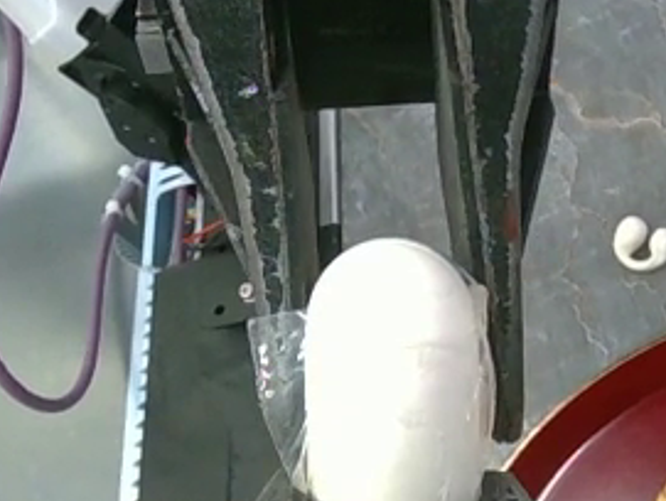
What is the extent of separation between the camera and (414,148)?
531mm

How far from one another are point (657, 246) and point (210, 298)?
24.2cm

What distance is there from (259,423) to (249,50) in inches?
14.26

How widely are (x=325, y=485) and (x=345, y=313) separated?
2.3 centimetres

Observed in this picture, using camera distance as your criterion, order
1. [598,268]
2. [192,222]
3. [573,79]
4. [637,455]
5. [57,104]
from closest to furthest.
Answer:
[637,455] < [598,268] < [573,79] < [192,222] < [57,104]

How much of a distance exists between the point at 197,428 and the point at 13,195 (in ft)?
0.842

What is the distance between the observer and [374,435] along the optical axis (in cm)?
12.0

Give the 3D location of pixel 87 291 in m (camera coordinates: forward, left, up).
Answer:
(0.590, 0.146, -0.026)

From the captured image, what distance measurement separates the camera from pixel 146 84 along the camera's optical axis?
17.48 inches

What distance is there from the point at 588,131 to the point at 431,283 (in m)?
0.379

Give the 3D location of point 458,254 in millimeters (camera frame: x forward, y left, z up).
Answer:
(149, -20, -1)

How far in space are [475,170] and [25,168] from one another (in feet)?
1.925

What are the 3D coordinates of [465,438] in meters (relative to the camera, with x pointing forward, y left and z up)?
(0.123, -0.017, -0.025)

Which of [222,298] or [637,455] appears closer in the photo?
[637,455]

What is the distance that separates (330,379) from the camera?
125mm

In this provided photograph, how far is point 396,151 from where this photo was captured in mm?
536

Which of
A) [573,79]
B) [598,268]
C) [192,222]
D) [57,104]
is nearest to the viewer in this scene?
[598,268]

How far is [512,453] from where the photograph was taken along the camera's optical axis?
15.54 inches

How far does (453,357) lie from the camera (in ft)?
0.406

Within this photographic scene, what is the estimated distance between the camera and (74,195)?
639 millimetres

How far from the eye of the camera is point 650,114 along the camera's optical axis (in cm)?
47.2

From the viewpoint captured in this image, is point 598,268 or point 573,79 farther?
point 573,79
